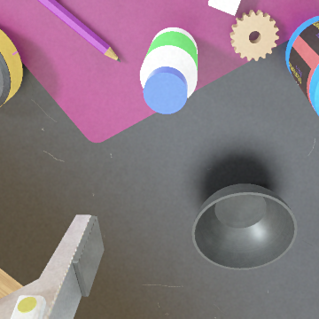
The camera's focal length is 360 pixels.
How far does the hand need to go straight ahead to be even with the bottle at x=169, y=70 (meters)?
0.140m
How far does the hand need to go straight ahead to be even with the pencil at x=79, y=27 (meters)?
0.226m
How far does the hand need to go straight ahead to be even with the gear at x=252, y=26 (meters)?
0.229m
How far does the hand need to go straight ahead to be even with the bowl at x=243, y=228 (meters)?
0.236m
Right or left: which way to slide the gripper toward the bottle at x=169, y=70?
Left
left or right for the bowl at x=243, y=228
Right
